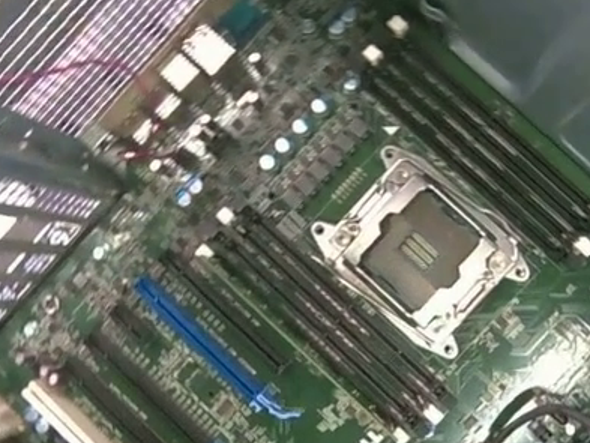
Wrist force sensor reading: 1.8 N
Q: Tell me if pixel column 18, row 68 is nearer to the camera than 12 centimetres. Yes or no?
A: no
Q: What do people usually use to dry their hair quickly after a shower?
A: A hair dryer
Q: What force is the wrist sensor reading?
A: The wrist sensor reads 1.8 N.
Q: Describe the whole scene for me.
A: The view looks down into a computer case at a green circuit board with a metal-framed processor socket and long dark memory slots on both sides of it. A bright blue expansion slot and several darker slots are at the lower left. Slotted or striped metal panels show at the upper left, and a thin red wire runs in front of them.
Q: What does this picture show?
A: It shows a green computer motherboard with a processor socket, memory slots and a blue expansion slot.
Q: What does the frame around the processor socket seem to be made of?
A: It seems to be made of shiny metal.
